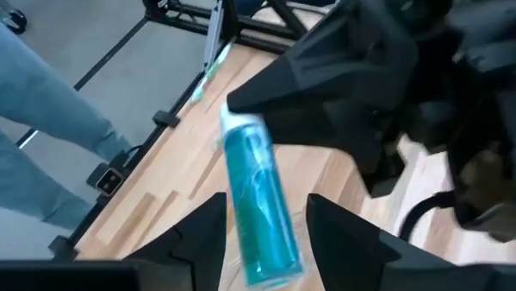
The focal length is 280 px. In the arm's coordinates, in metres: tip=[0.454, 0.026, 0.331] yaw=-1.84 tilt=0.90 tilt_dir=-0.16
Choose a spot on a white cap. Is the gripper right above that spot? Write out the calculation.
White cap: pixel (232, 120)
Where the gripper would land: (267, 204)
Offset right in the picture ≈ -0.015 m
Offset up in the picture ≈ 0.044 m
Picture right, in the arm's axes = (cos(yaw), sin(yaw)) = (cos(-1.84), sin(-1.84)) = (-0.266, -0.964)
Picture up, in the arm's axes = (-sin(yaw), cos(yaw)) = (0.964, -0.266)
Move = offset right · picture right + offset up · picture up = -0.015 · (-0.266, -0.964) + 0.044 · (0.964, -0.266) = (0.046, 0.003) m
Goal = tip + move = (0.454, 0.026) + (0.046, 0.003) = (0.500, 0.029) m
Length of the move = √(0.046² + 0.003²) = 0.046 m
Lined up (within 0.02 m)? 0.046 ≥ 0.02, so no
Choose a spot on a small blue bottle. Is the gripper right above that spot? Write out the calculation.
Small blue bottle: pixel (271, 257)
Where the gripper would land: (267, 204)
Offset right in the picture ≈ 0.000 m
Offset up in the picture ≈ -0.021 m
Picture right, in the arm's axes = (cos(yaw), sin(yaw)) = (cos(-1.84), sin(-1.84)) = (-0.266, -0.964)
Picture up, in the arm's axes = (-sin(yaw), cos(yaw)) = (0.964, -0.266)
Move = offset right · picture right + offset up · picture up = 0.000 · (-0.266, -0.964) + (-0.021) · (0.964, -0.266) = (-0.020, 0.006) m
Goal = tip + move = (0.454, 0.026) + (-0.020, 0.006) = (0.434, 0.032) m
Length of the move = √((-0.020)² + 0.006²) = 0.021 m
Lined up (within 0.02 m)? 0.021 ≥ 0.02, so no
